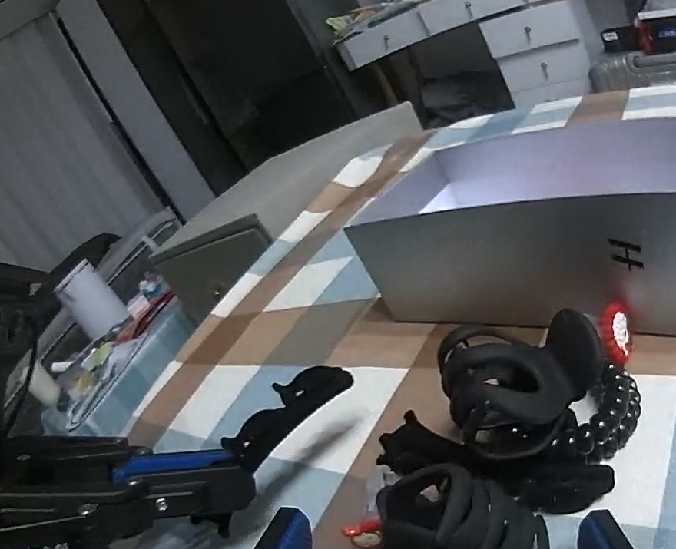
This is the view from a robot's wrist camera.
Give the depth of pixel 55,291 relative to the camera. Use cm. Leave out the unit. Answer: 121.5
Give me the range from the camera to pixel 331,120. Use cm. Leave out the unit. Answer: 217.4
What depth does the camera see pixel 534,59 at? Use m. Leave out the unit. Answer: 1.524
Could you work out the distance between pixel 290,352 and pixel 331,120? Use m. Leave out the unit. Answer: 2.022
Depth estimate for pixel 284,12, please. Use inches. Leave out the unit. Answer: 75.1
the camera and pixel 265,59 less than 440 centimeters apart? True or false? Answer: true
